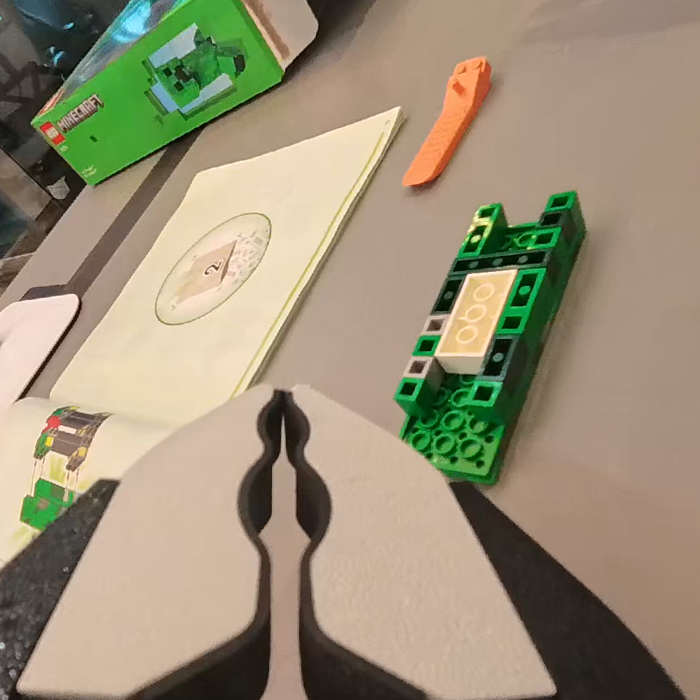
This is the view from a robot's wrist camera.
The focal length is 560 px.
Nearer to camera: the spot at pixel <190, 418>, or the spot at pixel <534, 535>? Answer in a sentence. Answer: It's the spot at pixel <534, 535>.
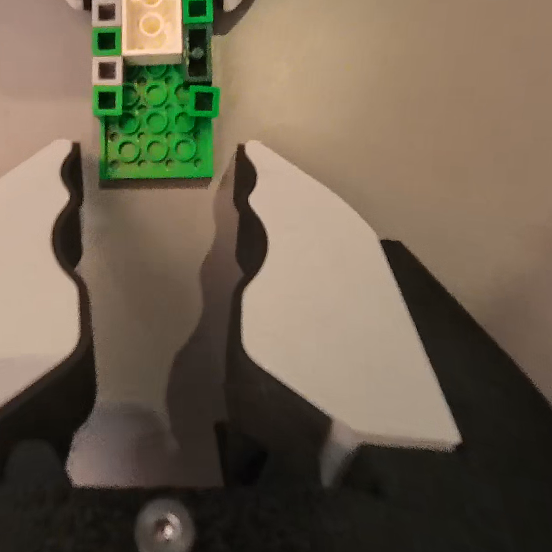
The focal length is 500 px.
Nearer to camera: the spot at pixel <109, 92>, or the spot at pixel <501, 193>? Answer in a sentence. Answer: It's the spot at pixel <109, 92>.
